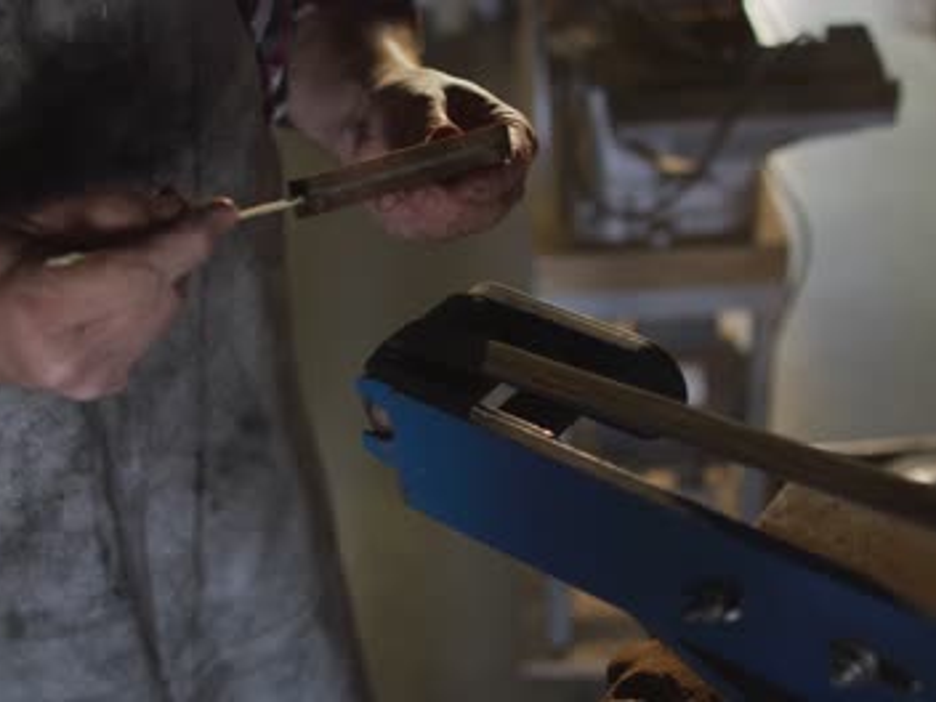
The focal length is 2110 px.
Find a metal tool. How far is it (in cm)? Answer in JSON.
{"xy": [376, 179], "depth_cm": 110.0}
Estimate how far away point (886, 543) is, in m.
1.09
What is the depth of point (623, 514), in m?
0.97
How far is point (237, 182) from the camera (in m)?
1.25
